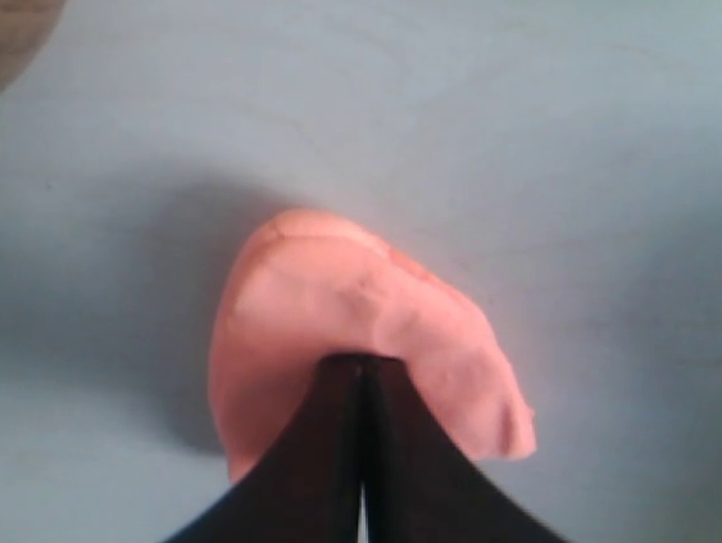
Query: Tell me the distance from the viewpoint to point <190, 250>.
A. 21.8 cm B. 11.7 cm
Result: B
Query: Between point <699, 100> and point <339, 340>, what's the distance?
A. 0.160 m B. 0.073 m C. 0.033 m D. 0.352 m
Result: B
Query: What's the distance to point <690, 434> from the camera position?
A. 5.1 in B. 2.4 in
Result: A
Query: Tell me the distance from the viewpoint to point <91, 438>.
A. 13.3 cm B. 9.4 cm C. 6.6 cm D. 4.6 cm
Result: A
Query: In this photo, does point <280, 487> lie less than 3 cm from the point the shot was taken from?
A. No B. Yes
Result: A
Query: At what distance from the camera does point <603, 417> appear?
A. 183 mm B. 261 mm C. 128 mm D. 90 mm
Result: C
